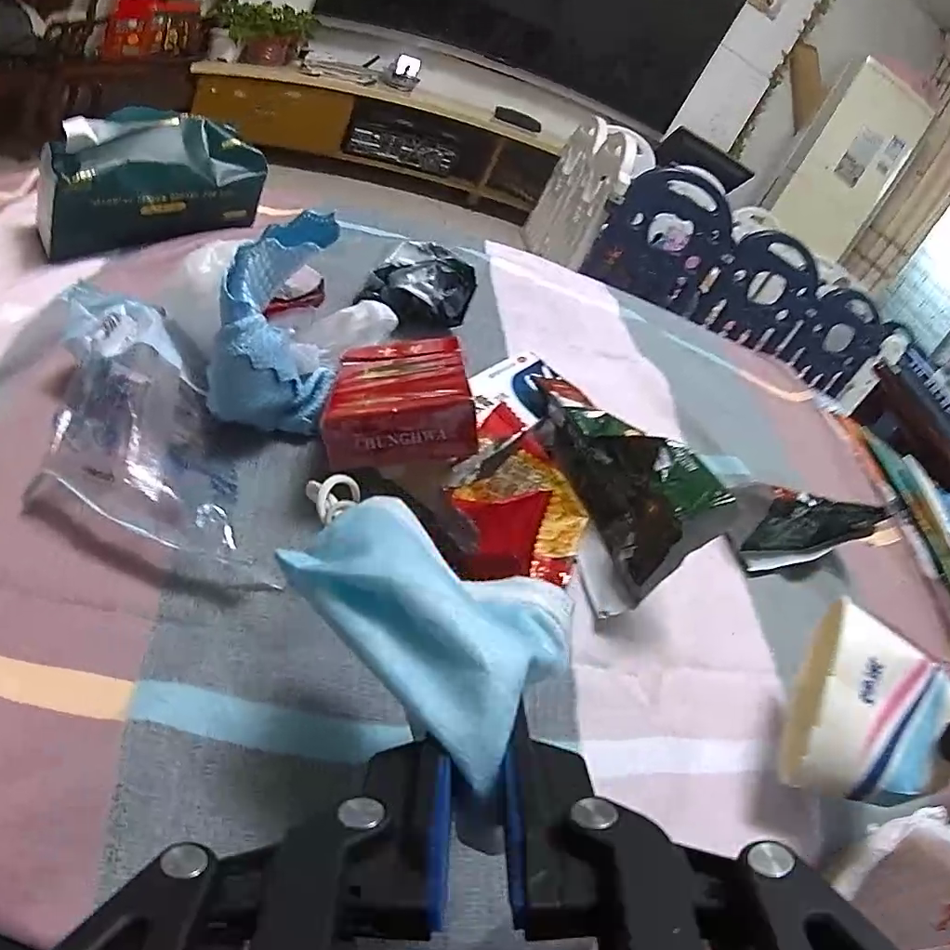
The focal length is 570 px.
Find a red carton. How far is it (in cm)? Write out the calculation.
Position in the image: (399, 402)
Edge pixels: (325, 411), (470, 396)
Size in pixels = sqrt((470 - 325)^2 + (411 - 396)^2) = 146 px
Real size: about 5.4 cm
Depth = focal length * real size / size in pixels = 570 * 5.4 / 146 = 21.1 cm
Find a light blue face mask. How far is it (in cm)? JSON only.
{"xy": [450, 645], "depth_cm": 10.8}
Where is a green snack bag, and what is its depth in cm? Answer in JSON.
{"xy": [146, 175], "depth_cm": 25.9}
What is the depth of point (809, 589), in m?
0.327
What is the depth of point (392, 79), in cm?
165.9
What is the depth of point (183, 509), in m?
0.188
